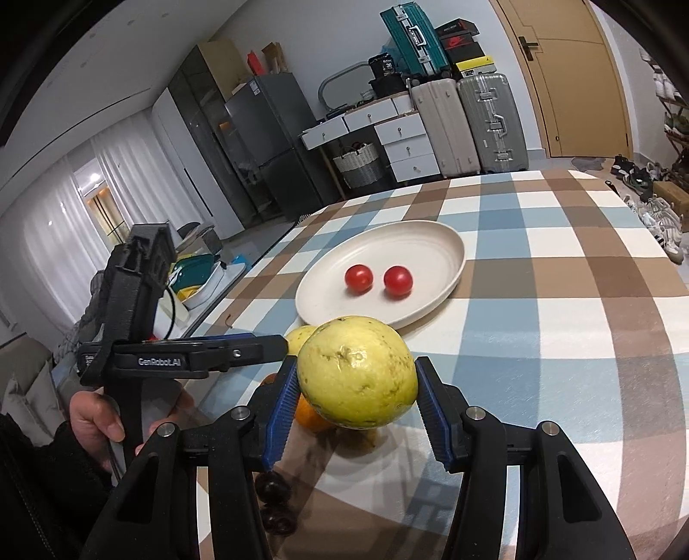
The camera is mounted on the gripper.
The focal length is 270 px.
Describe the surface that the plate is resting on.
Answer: A table with a checked cloth
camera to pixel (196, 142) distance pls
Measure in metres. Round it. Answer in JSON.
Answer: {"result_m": 2.3}
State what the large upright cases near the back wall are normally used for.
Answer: Packing belongings for travel
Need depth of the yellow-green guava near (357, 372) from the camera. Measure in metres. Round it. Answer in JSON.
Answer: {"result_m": 0.1}
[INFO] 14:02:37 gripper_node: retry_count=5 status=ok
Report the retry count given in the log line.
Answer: The retry count is 5.
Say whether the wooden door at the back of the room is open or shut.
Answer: The wooden door is shut.
